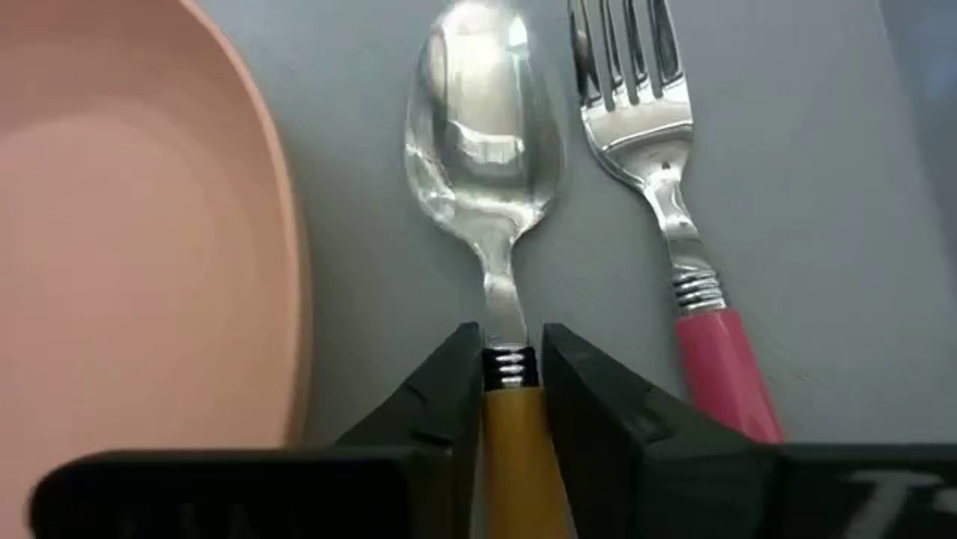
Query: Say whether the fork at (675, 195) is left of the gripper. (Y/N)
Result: N
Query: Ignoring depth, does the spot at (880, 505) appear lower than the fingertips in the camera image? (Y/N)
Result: Y
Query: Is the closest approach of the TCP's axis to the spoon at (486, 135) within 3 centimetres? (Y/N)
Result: N
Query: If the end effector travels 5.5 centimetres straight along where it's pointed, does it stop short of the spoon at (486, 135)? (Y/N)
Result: N
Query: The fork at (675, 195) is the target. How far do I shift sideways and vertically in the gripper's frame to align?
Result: 3.9 centimetres to the right; 3.0 centimetres up
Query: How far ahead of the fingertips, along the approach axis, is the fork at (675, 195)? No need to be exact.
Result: 1 inch
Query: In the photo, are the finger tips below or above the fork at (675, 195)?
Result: below
